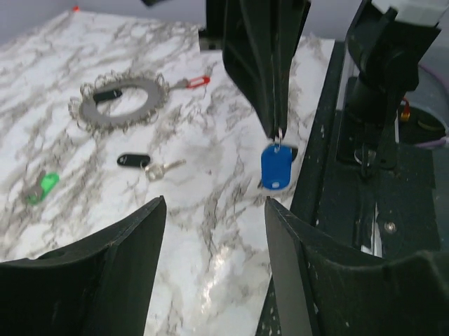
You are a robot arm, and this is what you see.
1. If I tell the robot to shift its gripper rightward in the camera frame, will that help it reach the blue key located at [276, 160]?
yes
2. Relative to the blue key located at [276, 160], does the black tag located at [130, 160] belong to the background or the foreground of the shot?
the background
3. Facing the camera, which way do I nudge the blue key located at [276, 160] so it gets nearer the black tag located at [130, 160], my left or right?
right
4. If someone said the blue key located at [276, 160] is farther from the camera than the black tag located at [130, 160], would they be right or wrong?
wrong
